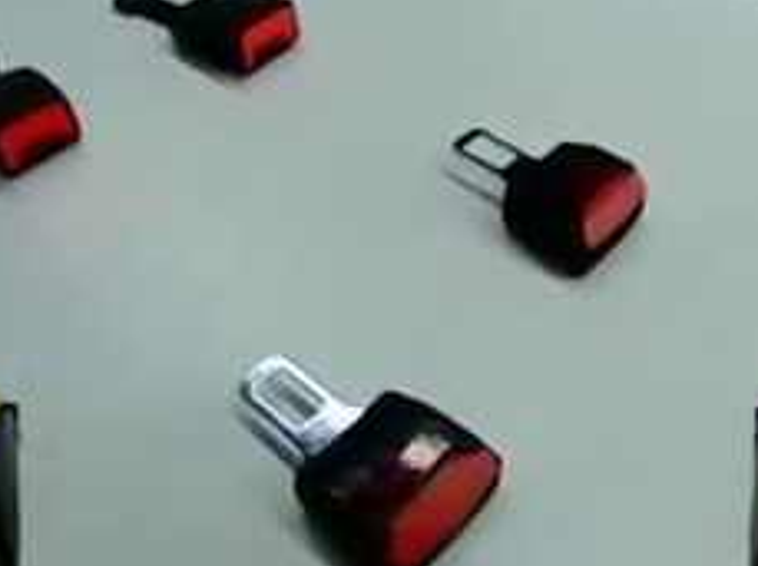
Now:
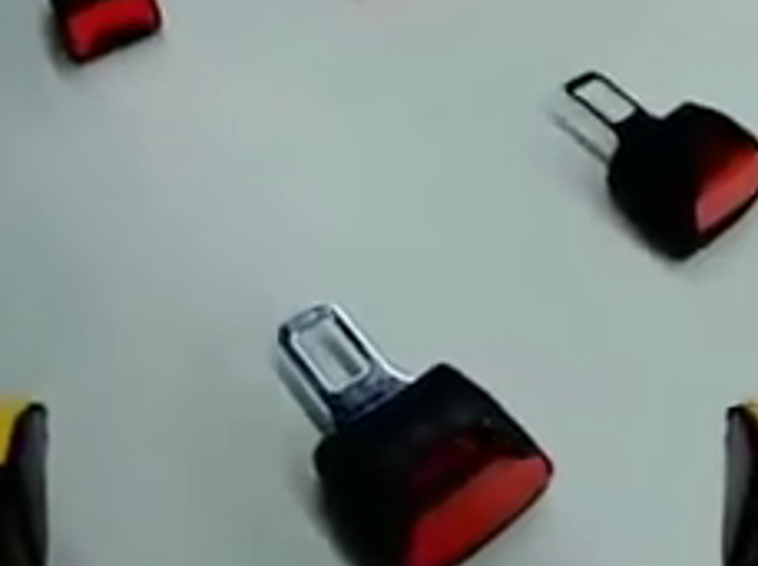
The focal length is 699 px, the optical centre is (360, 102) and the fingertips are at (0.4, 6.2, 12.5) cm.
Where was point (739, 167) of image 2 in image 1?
[617, 189]
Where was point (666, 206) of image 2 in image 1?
[557, 233]
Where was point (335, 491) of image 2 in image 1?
[315, 513]
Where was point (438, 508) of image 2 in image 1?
[407, 510]
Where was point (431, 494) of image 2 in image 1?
[398, 500]
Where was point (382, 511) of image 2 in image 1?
[357, 522]
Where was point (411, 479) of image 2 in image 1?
[374, 491]
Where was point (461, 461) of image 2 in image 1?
[419, 469]
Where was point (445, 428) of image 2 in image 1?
[401, 444]
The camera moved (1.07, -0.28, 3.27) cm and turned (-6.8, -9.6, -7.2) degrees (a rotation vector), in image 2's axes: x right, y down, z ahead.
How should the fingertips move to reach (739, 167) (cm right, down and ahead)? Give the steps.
In image 1: (617, 189)
Lens distortion: significant, but it mostly cancels in the depth
Corrected for the turn = (617, 189) rotated by (6.8, 9.6, 7.2) degrees = (747, 150)
Parallax in y = 150 - 167 = -17 px
Pixels from centre = 150 - 102 = 48 px
Depth = (focal length * move down - pixels from centre * move ahead) / parallax = (699 * (-0.28) - 48 * 3.27) / (-17) = (-195.72 - 156.96) / (-17) = -352.68 / (-17) = 20.7 cm
Right of the camera ≈ 12.6 cm
Down from the camera ≈ 2.2 cm
Offset = (right, down, depth) - fingertips = (12.6, 2.2, 20.7) - (0.4, 6.2, 12.5) = (12.2, -4.0, 8.2) cm
If I closed now, would that point be between the fingertips? no
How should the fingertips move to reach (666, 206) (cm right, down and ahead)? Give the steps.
In image 1: (557, 233)
Lens distortion: too large to triangulate
Depth by eye ≈ 21.8 cm
Right of the camera ≈ 10.4 cm
Down from the camera ≈ 3.5 cm
Offset = (right, down, depth) - fingertips = (10.4, 3.5, 21.8) - (0.4, 6.2, 12.5) = (10.0, -2.7, 9.3) cm
If I closed now, would that point be between the fingertips? no
